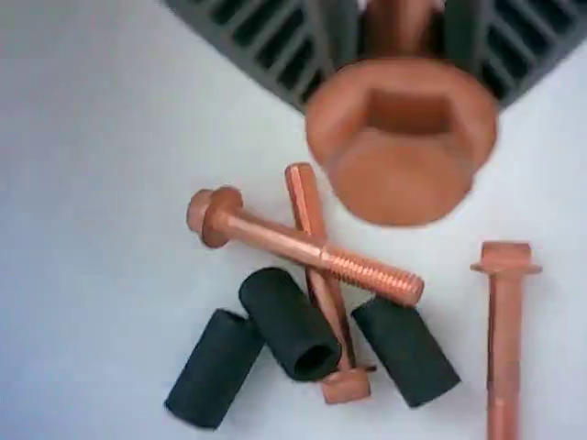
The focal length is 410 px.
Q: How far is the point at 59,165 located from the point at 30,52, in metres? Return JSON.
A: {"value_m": 0.067}
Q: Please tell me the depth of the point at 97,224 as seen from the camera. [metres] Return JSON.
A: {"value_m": 0.264}
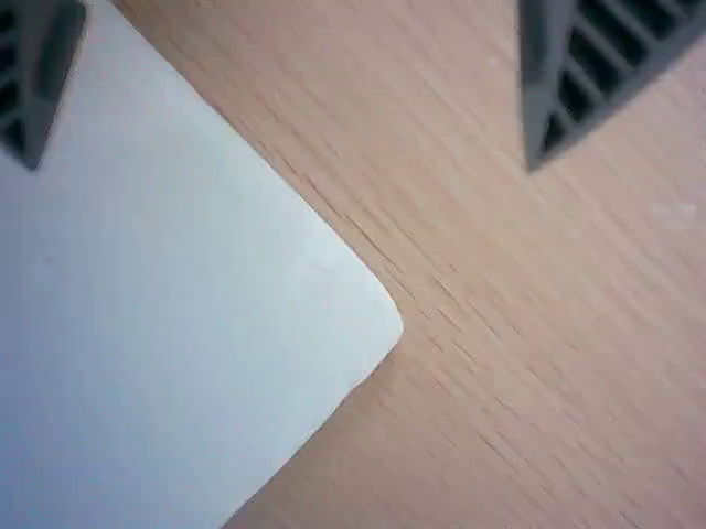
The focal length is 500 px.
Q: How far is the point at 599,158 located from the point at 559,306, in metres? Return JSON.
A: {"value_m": 0.063}
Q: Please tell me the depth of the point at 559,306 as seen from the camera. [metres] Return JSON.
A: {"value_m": 0.210}
